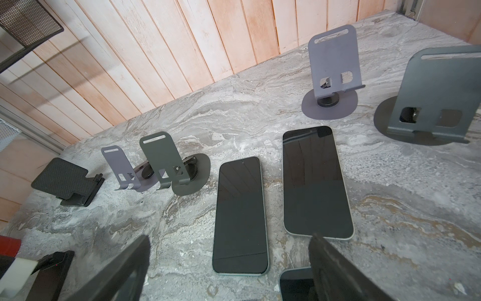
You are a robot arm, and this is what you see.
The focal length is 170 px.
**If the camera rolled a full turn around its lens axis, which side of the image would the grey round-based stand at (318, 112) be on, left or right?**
right

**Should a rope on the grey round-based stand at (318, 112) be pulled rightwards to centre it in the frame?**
no

